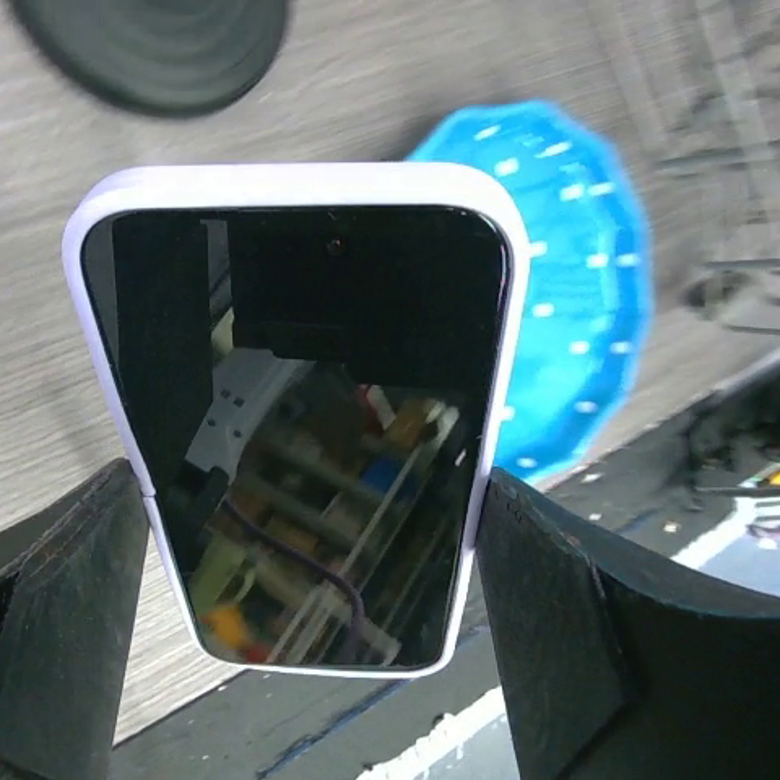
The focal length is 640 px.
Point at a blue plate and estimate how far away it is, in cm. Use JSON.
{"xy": [590, 304], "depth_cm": 36.3}
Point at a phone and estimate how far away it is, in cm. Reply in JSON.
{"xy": [301, 329], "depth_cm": 11.4}
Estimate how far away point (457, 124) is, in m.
0.290
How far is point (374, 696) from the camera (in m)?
0.352
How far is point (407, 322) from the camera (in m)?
0.112
